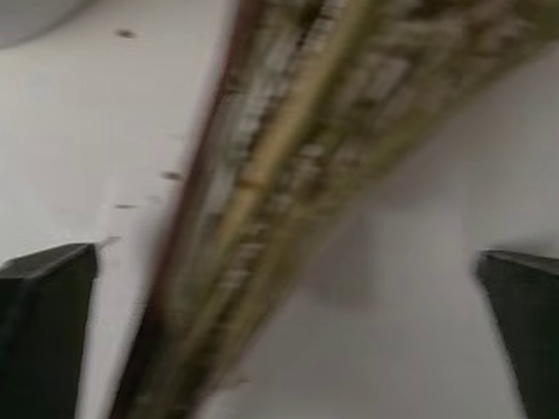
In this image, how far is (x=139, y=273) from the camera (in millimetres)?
118

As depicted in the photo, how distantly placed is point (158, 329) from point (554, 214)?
0.066 meters

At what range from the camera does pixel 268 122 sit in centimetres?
8.8

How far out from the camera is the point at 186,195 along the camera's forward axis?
11.0 centimetres

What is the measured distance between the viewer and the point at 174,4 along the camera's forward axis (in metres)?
0.116

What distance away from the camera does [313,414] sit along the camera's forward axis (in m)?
0.117

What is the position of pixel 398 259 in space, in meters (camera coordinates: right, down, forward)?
(0.019, 0.008, 0.114)

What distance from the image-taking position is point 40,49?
0.119 metres

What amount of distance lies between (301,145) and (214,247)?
1.9 centimetres

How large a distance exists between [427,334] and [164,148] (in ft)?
0.177

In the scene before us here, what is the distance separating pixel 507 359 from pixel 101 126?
7.5 centimetres

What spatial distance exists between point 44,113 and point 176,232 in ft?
0.116

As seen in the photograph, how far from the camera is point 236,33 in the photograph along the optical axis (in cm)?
8.9

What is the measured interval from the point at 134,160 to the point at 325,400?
0.171 feet

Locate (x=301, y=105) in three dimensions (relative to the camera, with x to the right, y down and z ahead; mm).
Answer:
(3, -13, 84)

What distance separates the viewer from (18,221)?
0.396ft

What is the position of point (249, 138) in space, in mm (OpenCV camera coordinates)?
(-4, -9, 91)

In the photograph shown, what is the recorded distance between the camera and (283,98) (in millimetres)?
85
